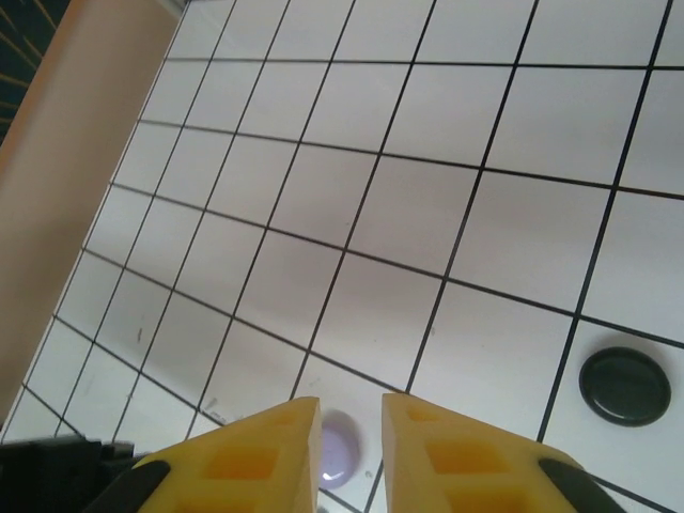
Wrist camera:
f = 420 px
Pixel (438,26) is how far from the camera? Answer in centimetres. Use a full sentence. The camera sees pixel (438,26) at a depth of 41.7 cm.
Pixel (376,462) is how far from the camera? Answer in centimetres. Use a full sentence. The camera sees pixel (376,462) at a depth of 33.8 cm.
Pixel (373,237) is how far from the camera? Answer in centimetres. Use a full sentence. The camera sees pixel (373,237) at a depth of 39.0 cm.
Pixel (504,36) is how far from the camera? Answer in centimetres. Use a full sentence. The camera sees pixel (504,36) at a depth of 38.2 cm.
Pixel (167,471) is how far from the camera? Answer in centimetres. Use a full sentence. The camera sees pixel (167,471) at a depth of 6.1 cm.
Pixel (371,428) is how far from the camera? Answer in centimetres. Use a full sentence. The camera sees pixel (371,428) at a depth of 34.6 cm.
